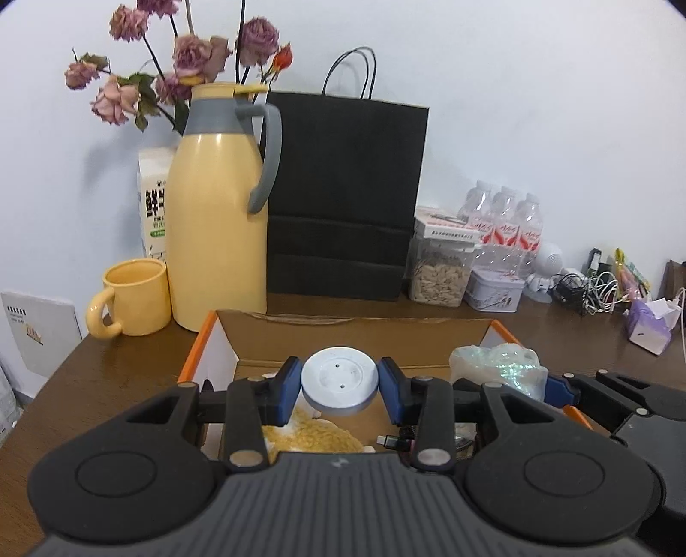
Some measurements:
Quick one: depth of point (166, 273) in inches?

I'd say 15.0 inches.

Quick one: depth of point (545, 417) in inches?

I'd say 2.8 inches.

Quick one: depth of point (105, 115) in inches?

I'd say 11.3 inches.

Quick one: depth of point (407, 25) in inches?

I'd say 17.6 inches.

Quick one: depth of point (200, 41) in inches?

I'd say 11.1 inches.

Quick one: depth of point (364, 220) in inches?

I'd say 19.6 inches.

